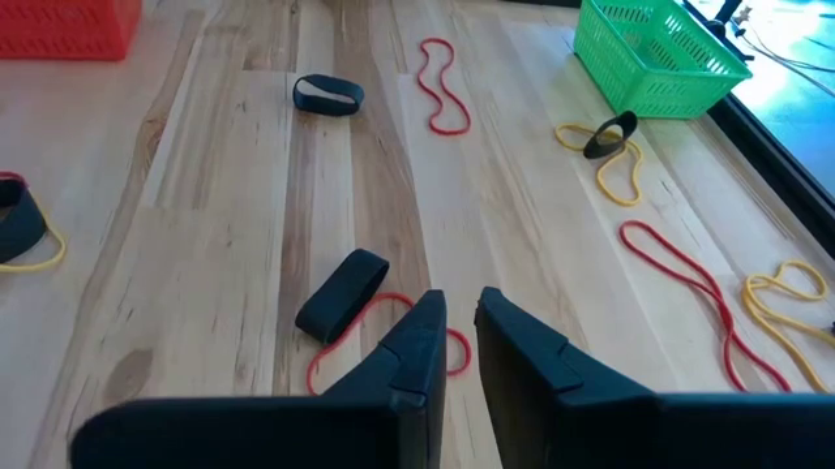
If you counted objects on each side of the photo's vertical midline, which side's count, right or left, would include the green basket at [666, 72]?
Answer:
Right
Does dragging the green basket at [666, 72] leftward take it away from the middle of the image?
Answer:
No
